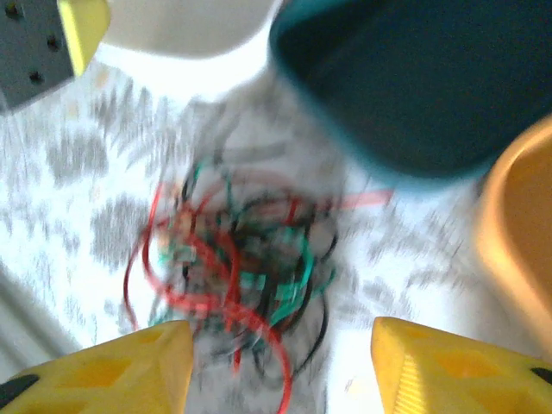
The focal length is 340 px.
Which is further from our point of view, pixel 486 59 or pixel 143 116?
pixel 143 116

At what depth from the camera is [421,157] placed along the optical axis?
23.4 centimetres

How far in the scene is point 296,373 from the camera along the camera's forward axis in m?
0.22

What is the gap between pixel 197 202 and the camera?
0.881ft

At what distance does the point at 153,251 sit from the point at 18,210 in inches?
5.96

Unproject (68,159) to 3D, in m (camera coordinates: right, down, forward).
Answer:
(-0.195, -0.043, 0.310)

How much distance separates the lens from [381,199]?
0.776 ft

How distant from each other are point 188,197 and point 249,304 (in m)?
0.10

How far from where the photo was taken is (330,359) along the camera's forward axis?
0.712 ft

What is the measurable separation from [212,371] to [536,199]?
0.24 metres

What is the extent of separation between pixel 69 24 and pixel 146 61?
0.10 metres

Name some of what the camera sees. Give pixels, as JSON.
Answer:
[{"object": "cables", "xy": [241, 258]}]

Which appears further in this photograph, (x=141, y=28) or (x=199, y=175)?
(x=141, y=28)

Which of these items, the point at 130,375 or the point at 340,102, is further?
the point at 340,102

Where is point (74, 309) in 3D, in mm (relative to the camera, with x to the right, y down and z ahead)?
(-164, 83, 268)

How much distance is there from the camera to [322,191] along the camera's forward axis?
248 millimetres

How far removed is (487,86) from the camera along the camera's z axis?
237 mm

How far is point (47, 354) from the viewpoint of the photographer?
10.39 inches
